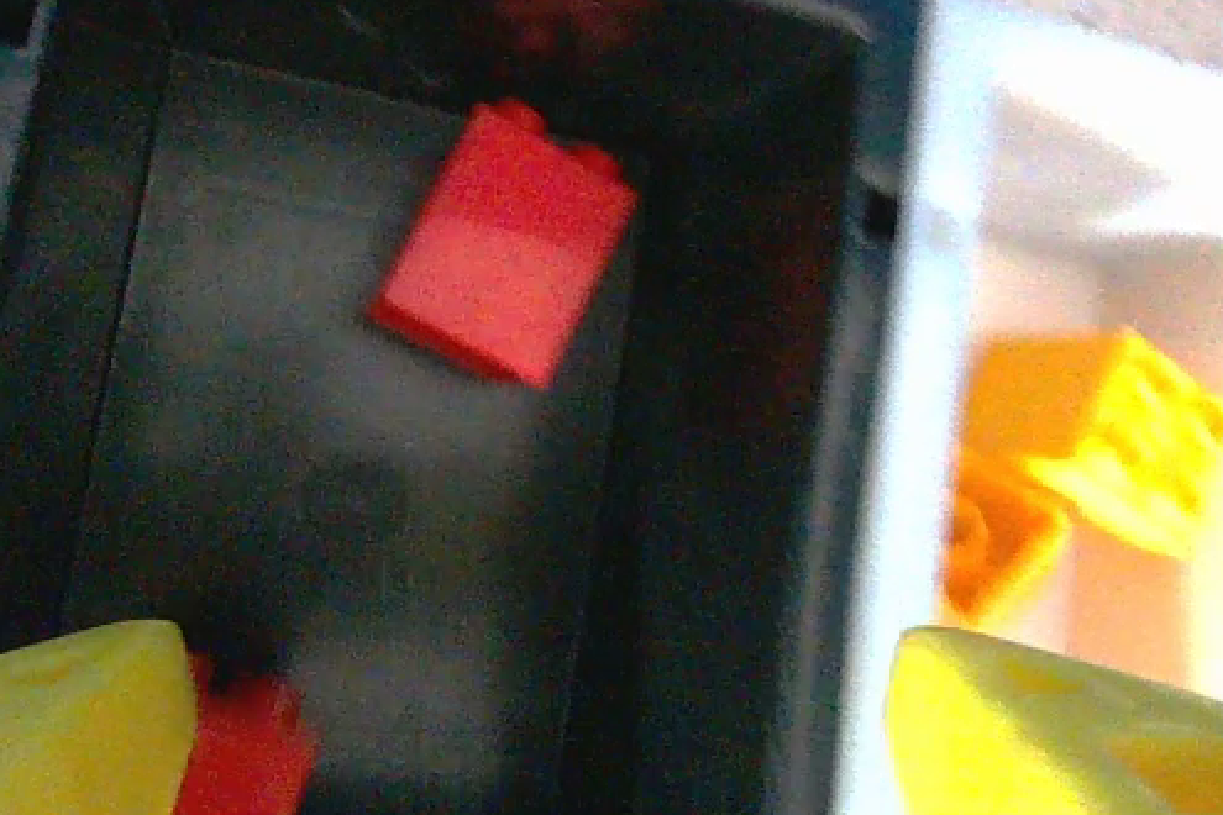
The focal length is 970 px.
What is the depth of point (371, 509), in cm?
18.6
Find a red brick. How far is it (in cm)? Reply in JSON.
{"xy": [505, 243], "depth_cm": 16.2}
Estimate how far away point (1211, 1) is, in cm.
25.2
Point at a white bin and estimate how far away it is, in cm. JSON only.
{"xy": [922, 349], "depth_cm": 13.2}
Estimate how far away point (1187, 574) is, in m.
0.20
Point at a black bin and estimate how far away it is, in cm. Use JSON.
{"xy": [30, 225], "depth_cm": 11.4}
